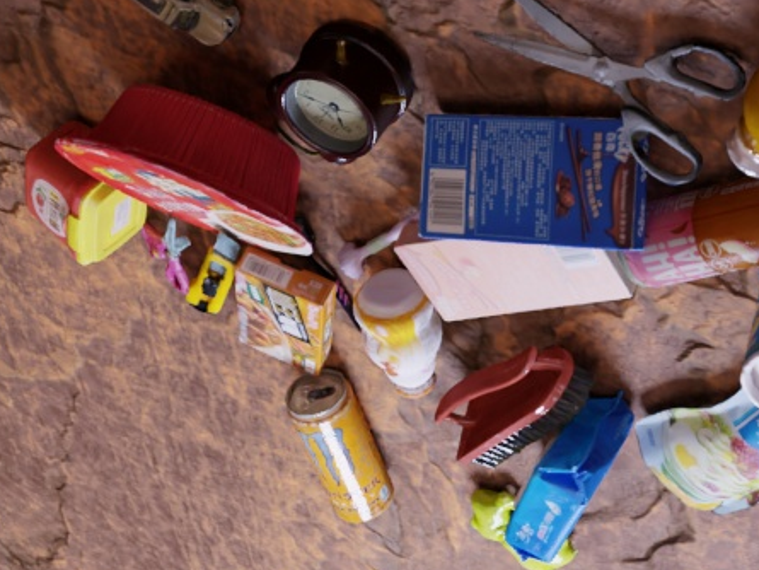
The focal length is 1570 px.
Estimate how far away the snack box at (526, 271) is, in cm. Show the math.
Edge pixels: (396, 255), (632, 289)
True size ≈ 17.0 cm
Size in the image = √((632 - 396)² + (289 - 255)²) = 238 px
Depth = focal length × true size / size in the image = 1570 × 17.0 / 238 = 112.1 cm
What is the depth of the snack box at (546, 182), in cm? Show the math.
Edge pixels: (423, 173), (646, 186)
True size ≈ 14.8 cm
Size in the image = √((646 - 423)² + (186 - 173)²) = 223 px
Depth = focal length × true size / size in the image = 1570 × 14.8 / 223 = 104.2 cm
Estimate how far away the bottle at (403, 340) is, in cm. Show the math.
Edge pixels: (361, 282), (431, 386)
True size ≈ 9.8 cm
Size in the image = √((431 - 361)² + (386 - 282)²) = 125 px
Depth = focal length × true size / size in the image = 1570 × 9.8 / 125 = 123.1 cm
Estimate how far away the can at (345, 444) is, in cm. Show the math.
Edge pixels: (305, 374), (375, 517)
True size ≈ 13.9 cm
Size in the image = √((375 - 305)² + (517 - 374)²) = 159 px
Depth = focal length × true size / size in the image = 1570 × 13.9 / 159 = 137.3 cm
